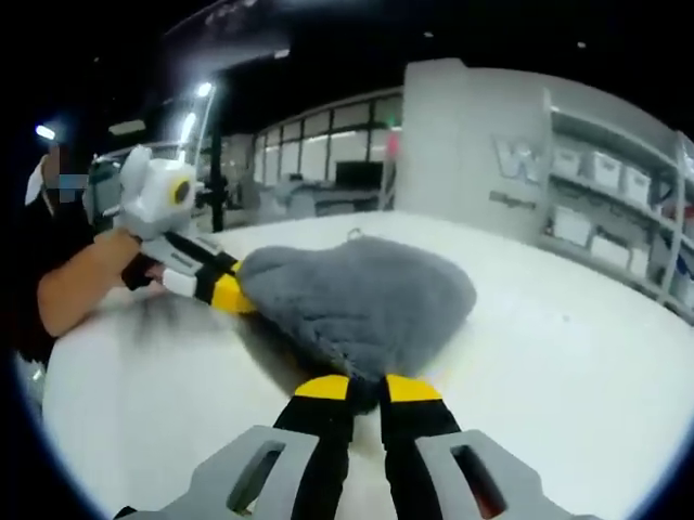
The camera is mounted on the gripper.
Pixel <229, 436> or pixel <325, 131>, farther from camera? Answer: pixel <325, 131>
What is the true 3D distance from pixel <325, 131> to pixel <229, 436>? Round it. Don't use digits. Answer: sixteen feet
Can you tell how far pixel <425, 160> is from the camera? Round it. Don't use digits. Answer: eight feet
camera to pixel <195, 106> distance pls
Round it. Don't use digits. Answer: nine feet
